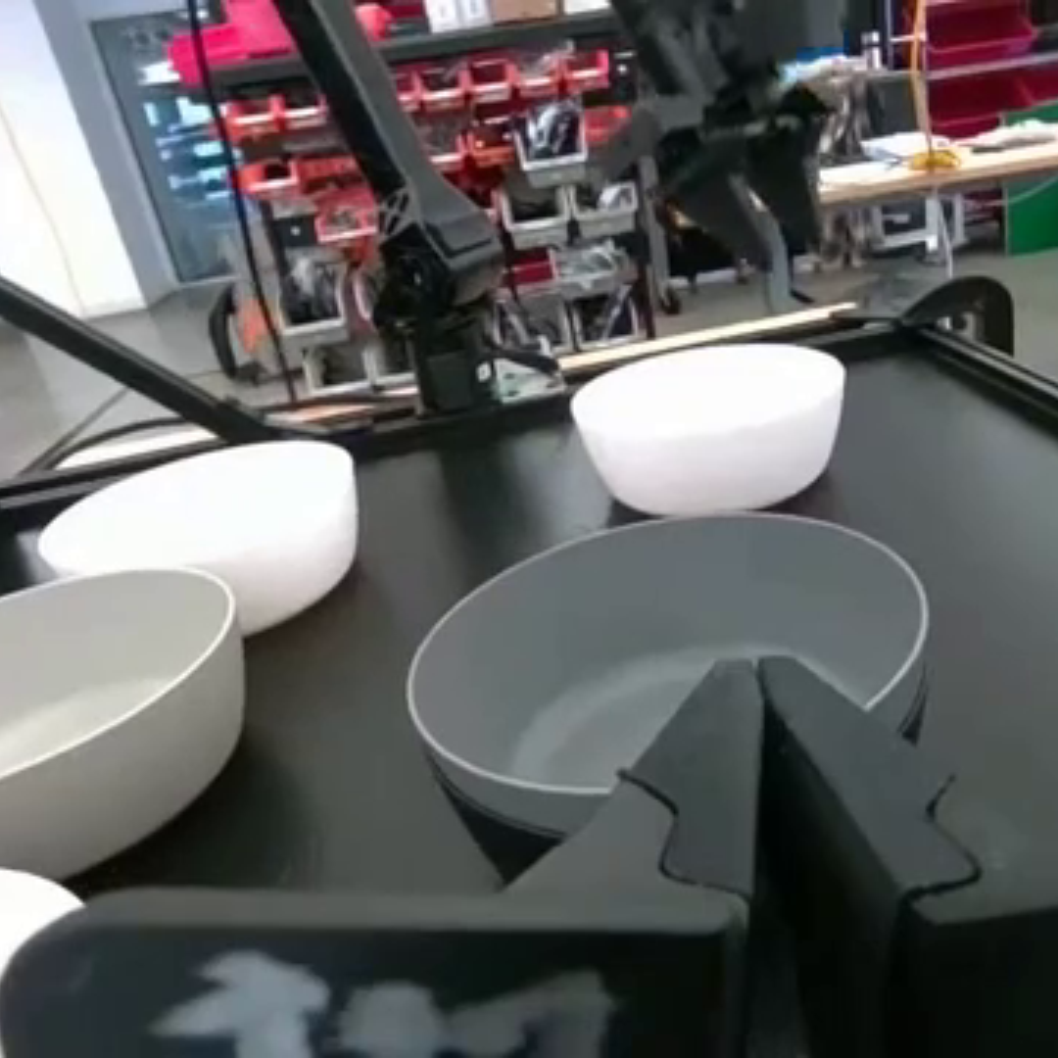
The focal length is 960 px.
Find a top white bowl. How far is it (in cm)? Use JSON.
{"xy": [756, 436], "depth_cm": 51.2}
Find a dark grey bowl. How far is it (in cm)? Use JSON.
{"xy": [568, 656], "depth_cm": 36.3}
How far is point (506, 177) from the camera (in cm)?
211.5
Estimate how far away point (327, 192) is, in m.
2.148
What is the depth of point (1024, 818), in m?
0.301
